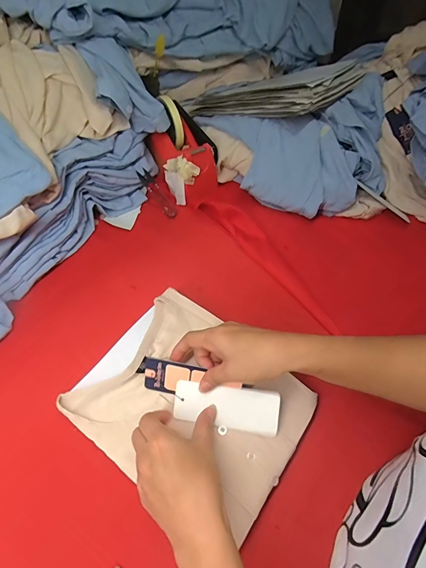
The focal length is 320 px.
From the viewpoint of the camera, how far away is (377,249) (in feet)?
1.70

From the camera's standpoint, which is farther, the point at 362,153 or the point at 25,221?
the point at 362,153

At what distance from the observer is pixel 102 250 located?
557 millimetres

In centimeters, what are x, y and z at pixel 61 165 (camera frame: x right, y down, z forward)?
(-22.7, -17.8, 48.6)

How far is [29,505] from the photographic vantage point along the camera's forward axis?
0.39m

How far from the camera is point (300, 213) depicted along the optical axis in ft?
1.87

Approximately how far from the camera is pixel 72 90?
0.49 m

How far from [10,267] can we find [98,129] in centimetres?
25.1

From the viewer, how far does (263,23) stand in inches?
26.81

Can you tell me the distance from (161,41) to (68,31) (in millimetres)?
141

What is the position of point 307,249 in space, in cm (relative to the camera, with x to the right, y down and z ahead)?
(15.7, -5.7, 53.9)

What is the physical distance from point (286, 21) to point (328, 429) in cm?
80.7

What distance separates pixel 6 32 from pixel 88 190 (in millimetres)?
236

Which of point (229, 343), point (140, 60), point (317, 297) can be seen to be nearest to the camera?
point (229, 343)

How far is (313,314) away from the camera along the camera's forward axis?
1.582 feet

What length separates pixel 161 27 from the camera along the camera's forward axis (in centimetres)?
59.2

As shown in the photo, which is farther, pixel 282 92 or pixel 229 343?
pixel 282 92

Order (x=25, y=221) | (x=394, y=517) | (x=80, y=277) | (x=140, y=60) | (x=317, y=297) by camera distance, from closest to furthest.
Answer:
(x=394, y=517)
(x=25, y=221)
(x=317, y=297)
(x=80, y=277)
(x=140, y=60)

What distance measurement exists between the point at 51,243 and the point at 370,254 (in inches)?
19.84

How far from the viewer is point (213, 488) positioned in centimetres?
28.3

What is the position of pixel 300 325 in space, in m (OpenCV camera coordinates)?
(0.129, 0.062, 0.478)

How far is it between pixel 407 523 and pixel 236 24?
2.717 feet

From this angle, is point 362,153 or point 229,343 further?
point 362,153
